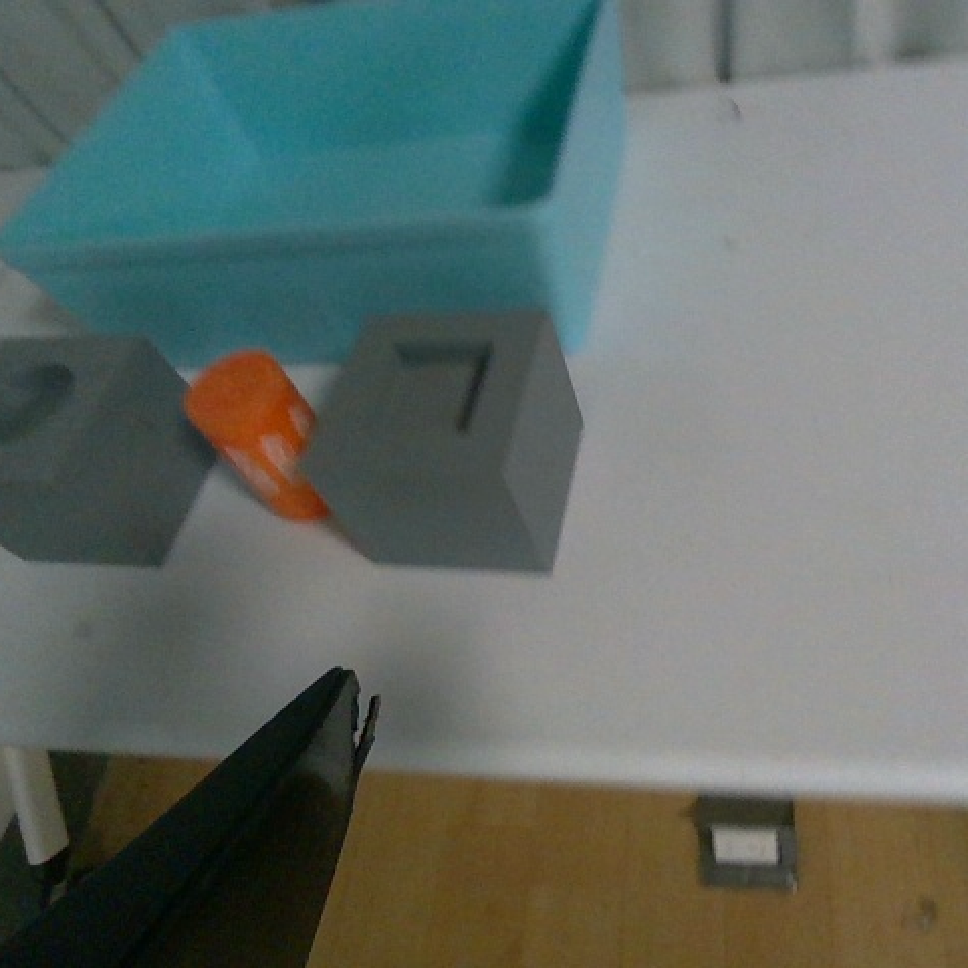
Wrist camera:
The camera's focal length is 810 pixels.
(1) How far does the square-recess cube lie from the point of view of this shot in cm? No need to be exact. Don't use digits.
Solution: thirty-two centimetres
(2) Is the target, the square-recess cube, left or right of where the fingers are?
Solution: left
